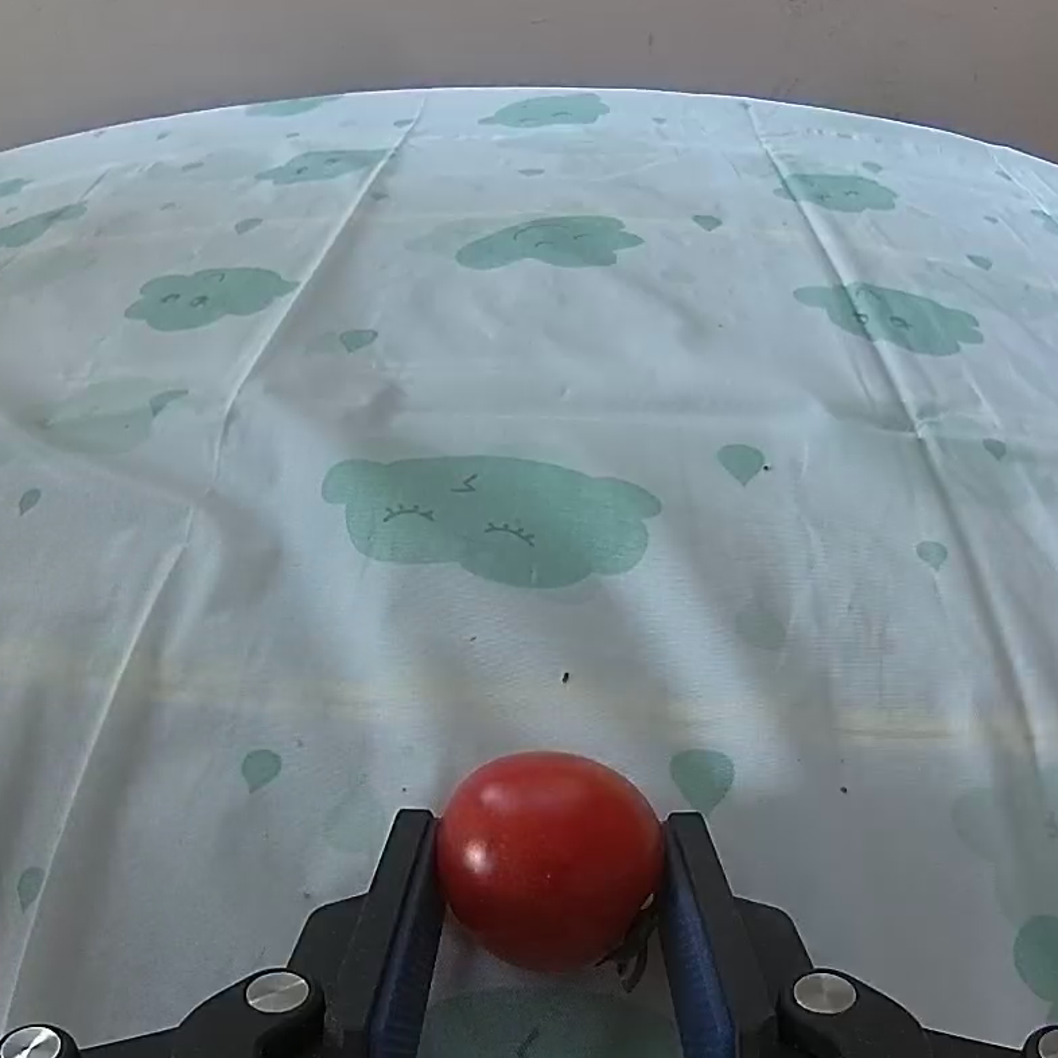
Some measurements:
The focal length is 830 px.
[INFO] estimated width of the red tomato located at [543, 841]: 2.9 centimeters.
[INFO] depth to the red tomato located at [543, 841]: 10.3 centimeters.
